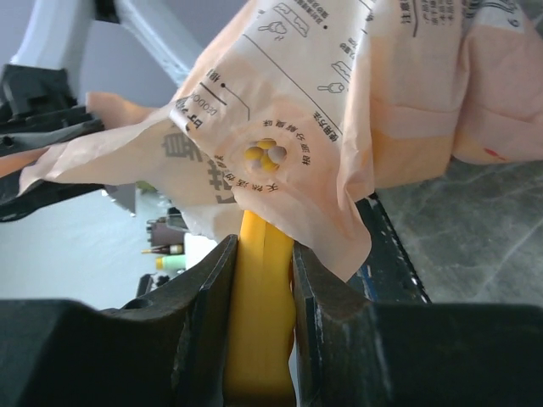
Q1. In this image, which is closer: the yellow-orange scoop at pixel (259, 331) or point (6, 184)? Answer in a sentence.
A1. It's the yellow-orange scoop at pixel (259, 331).

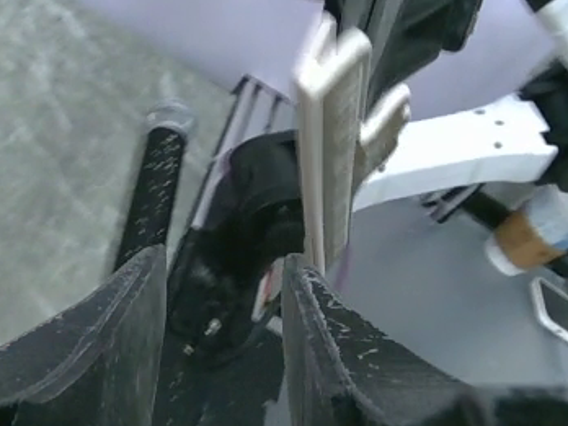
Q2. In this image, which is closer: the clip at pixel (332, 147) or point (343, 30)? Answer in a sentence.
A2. It's the clip at pixel (332, 147).

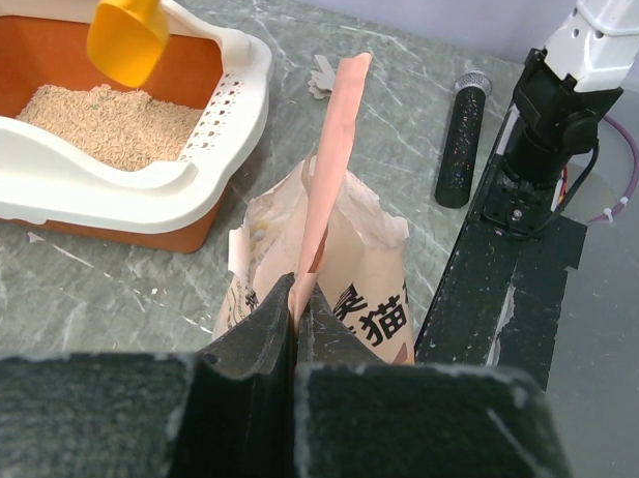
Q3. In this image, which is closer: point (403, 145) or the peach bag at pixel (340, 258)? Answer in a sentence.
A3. It's the peach bag at pixel (340, 258).

